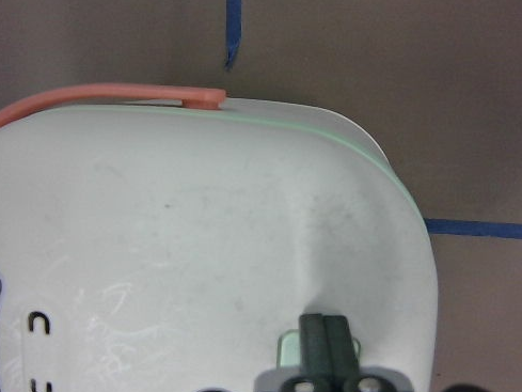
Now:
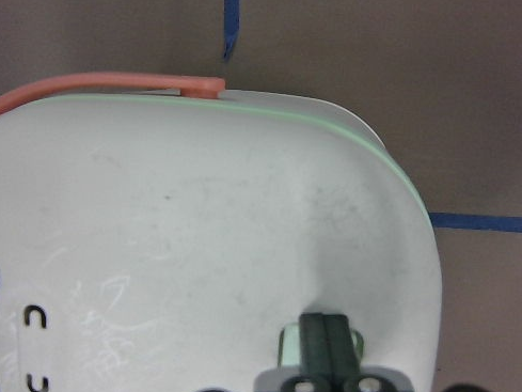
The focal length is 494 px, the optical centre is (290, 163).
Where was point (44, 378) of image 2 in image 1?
[48, 383]
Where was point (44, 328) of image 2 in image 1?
[47, 334]
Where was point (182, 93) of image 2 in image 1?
[183, 104]
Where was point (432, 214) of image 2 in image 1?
[430, 220]
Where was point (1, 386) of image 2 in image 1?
[6, 391]
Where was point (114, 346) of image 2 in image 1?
[116, 352]
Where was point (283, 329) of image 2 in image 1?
[281, 334]
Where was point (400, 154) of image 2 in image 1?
[400, 161]
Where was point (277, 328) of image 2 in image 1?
[275, 333]
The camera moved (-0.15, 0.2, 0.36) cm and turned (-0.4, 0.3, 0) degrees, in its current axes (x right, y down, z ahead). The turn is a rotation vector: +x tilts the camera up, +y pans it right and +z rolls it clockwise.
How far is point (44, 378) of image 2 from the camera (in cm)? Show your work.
Same point in image 1: (48, 383)
Lens distortion: small
With the camera's turn undone = (48, 383) rotated by (0.4, -0.3, 0) degrees = (46, 379)
Disparity in x = 46 - 44 = 2 px, too small to triangulate
Estimated depth ~ 16.5 cm
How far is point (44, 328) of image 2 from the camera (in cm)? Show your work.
Same point in image 1: (47, 334)
Lens distortion: small
With the camera's turn undone = (47, 334) rotated by (0.4, -0.3, 0) degrees = (44, 331)
Disparity in y = 331 - 328 = 3 px, too small to triangulate
Estimated depth ~ 16.1 cm
